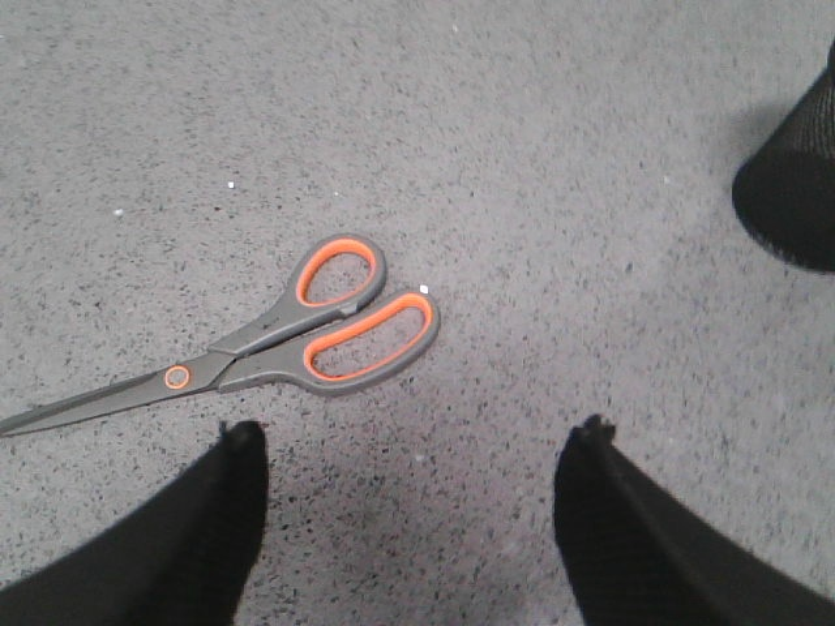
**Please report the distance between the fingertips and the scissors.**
about 190 millimetres

